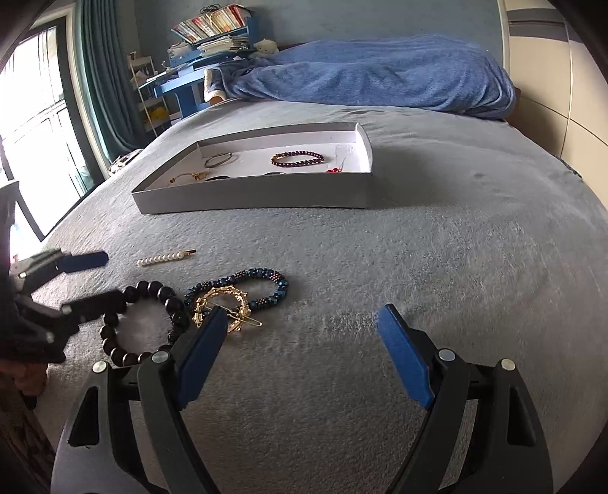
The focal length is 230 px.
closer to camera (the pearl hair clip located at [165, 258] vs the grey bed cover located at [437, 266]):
The grey bed cover
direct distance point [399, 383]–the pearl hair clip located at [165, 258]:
0.21 m
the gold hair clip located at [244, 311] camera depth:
0.14 m
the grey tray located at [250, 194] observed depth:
0.22 m
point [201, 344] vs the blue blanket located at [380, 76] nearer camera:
Point [201, 344]
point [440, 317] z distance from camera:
0.12 m
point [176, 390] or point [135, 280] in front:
Point [176, 390]
